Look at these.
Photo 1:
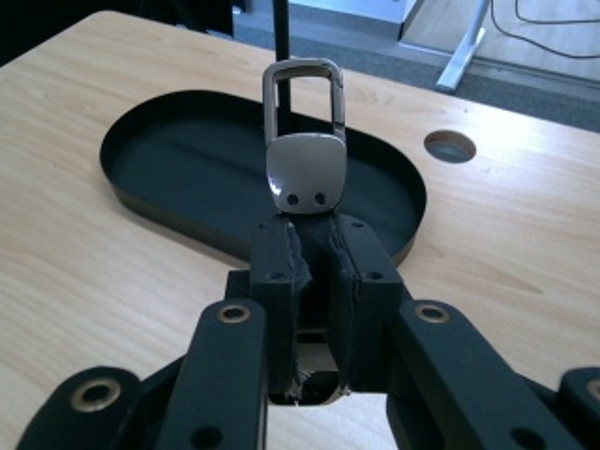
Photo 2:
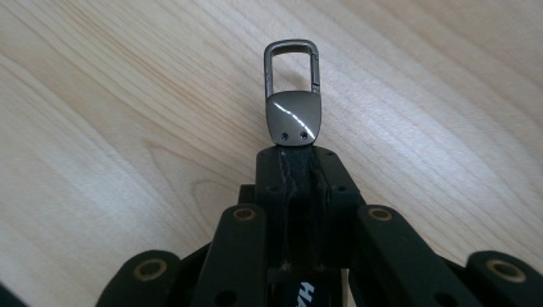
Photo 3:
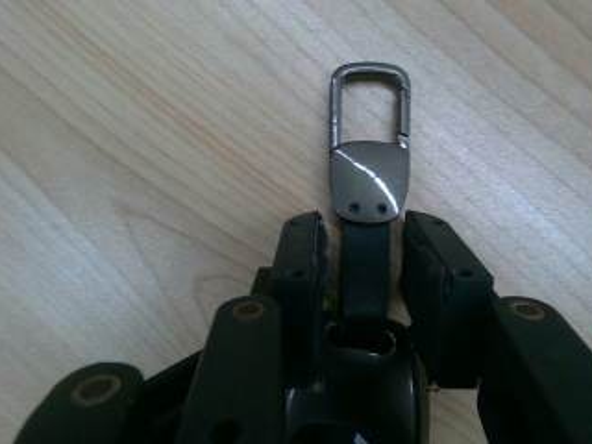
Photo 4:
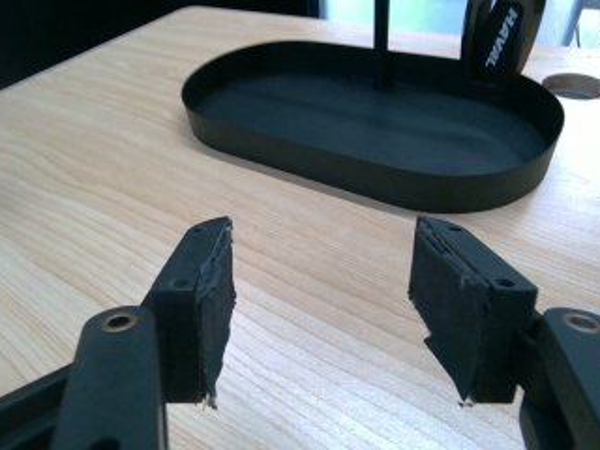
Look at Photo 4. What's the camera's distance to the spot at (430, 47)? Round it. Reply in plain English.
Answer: The distance from the camera to the spot at (430, 47) is 43 centimetres.
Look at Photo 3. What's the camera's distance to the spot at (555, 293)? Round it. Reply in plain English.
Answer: Looking through the camera, the spot at (555, 293) is about 11 centimetres away.
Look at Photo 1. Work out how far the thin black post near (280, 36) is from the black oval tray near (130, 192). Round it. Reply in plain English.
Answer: The segment joining the thin black post near (280, 36) and the black oval tray near (130, 192) has a length of 17 centimetres.
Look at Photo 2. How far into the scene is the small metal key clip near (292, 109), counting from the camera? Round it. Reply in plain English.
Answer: From where the picture was taken, the small metal key clip near (292, 109) is about 9 centimetres away.
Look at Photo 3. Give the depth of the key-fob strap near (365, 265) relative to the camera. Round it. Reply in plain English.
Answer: The key-fob strap near (365, 265) has a depth from the camera of 9 centimetres.
